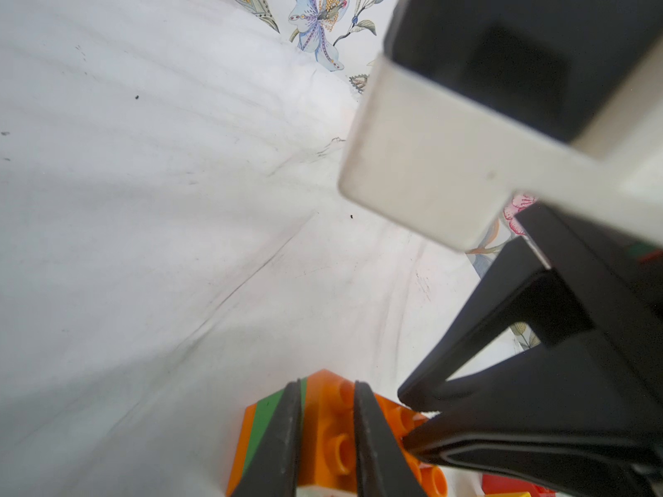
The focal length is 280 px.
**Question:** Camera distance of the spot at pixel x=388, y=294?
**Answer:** 275 mm

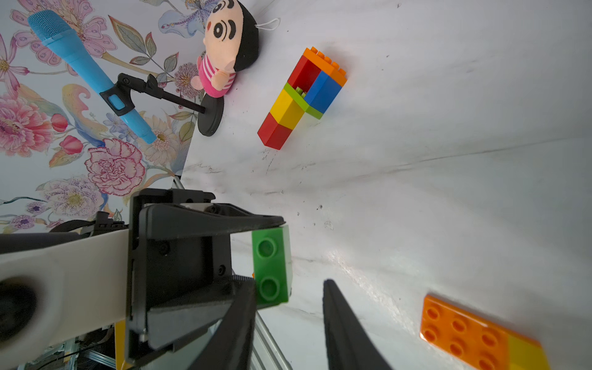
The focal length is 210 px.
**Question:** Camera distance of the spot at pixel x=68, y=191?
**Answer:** 535 mm

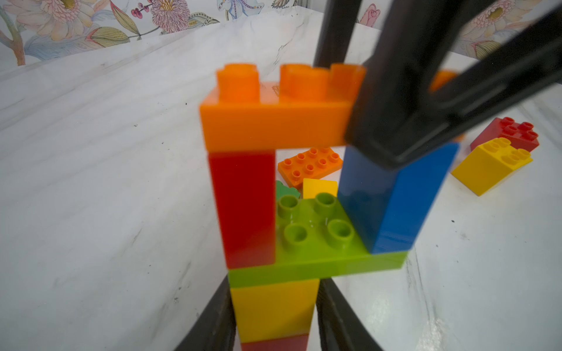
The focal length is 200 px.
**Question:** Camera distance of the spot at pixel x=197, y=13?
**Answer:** 507 mm

